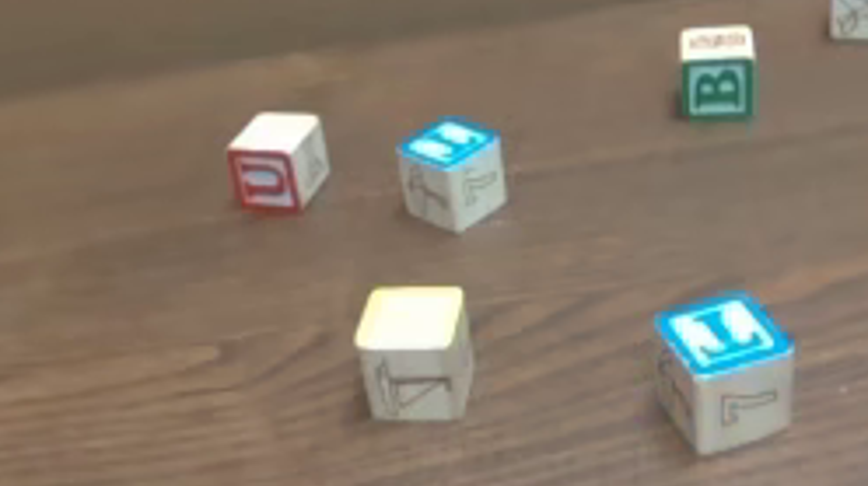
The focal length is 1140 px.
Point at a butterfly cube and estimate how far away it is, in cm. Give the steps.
Position in the image: (726, 347)
Edge pixels: (722, 299), (729, 445)
Apparent size = sqrt((729 - 722)^2 + (445 - 299)^2) = 146 px
Physical size: about 4.1 cm
Depth = focal length * physical size / apparent size = 1140 * 4.1 / 146 = 32.0 cm
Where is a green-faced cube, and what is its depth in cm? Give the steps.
Position in the image: (715, 47)
Edge pixels: (717, 29), (717, 117)
Apparent size = 117 - 29 = 88 px
Physical size: about 3.7 cm
Depth = focal length * physical size / apparent size = 1140 * 3.7 / 88 = 47.9 cm
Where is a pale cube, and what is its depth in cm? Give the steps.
Position in the image: (414, 337)
Edge pixels: (416, 288), (416, 417)
Apparent size = 417 - 288 = 129 px
Physical size: about 3.9 cm
Depth = focal length * physical size / apparent size = 1140 * 3.9 / 129 = 34.5 cm
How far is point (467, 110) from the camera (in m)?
0.522
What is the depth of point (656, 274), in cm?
39.4
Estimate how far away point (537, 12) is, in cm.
61.7
